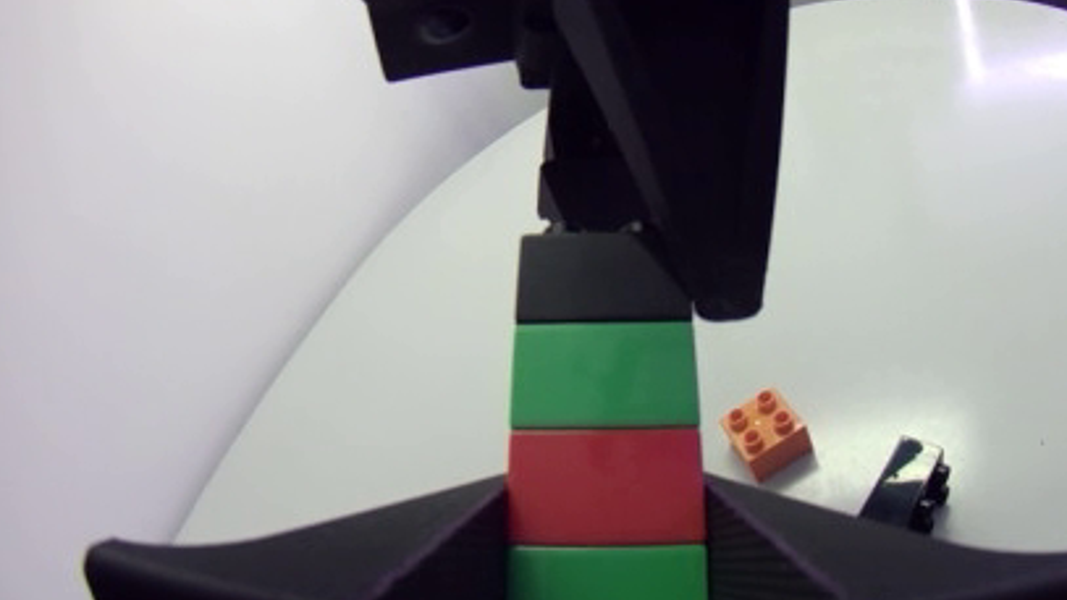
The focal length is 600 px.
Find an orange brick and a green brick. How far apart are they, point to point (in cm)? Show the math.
Orange brick: pixel (766, 428), depth: about 26.2 cm
Green brick: pixel (609, 598), depth: about 9.0 cm
Gap in the image plane: about 7.4 cm
Depth gap = 26.2 - 9.0 = 17.2 cm
Total distance = sqrt(gap in the image plane^2 + depth gap^2) = sqrt(7.4^2 + 17.2^2) = 18.7 cm
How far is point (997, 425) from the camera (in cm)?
21.9
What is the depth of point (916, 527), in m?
0.192
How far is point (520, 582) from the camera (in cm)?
9.1
